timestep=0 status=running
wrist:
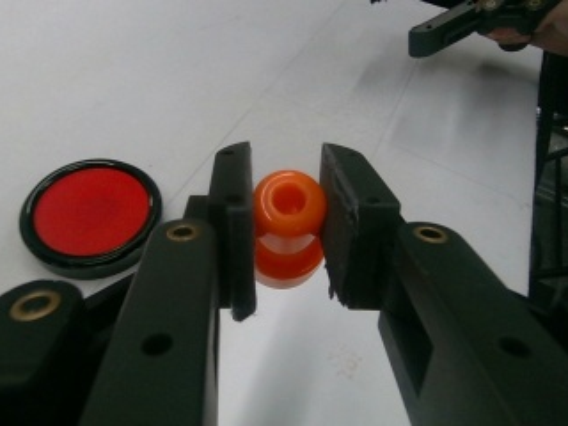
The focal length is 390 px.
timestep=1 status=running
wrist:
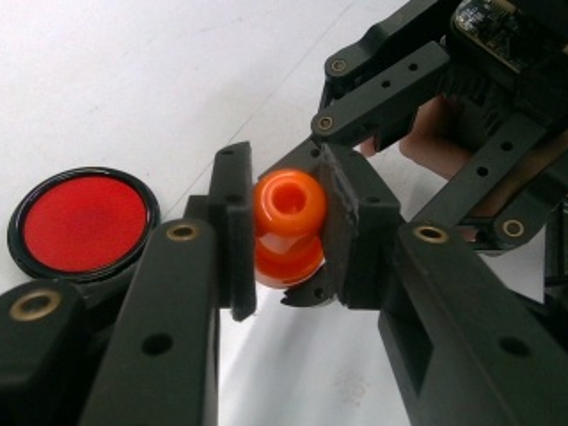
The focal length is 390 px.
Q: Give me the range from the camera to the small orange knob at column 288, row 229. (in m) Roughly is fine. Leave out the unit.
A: 0.09
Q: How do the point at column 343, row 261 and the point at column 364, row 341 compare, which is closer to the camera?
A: point at column 343, row 261
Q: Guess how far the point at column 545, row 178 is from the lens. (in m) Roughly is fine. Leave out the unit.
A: 0.12
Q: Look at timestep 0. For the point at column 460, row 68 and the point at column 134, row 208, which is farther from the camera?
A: point at column 460, row 68
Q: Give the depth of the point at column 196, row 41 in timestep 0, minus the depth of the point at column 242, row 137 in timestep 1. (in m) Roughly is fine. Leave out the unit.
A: 0.06
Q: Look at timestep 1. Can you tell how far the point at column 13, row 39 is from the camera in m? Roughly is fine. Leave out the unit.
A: 0.27
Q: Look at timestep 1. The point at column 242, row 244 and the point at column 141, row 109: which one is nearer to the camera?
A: point at column 242, row 244
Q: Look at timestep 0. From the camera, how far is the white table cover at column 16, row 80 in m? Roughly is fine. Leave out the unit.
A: 0.25
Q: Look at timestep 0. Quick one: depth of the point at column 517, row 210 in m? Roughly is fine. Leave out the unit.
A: 0.26
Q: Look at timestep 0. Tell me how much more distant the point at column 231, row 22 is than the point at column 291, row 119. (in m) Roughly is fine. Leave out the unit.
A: 0.07
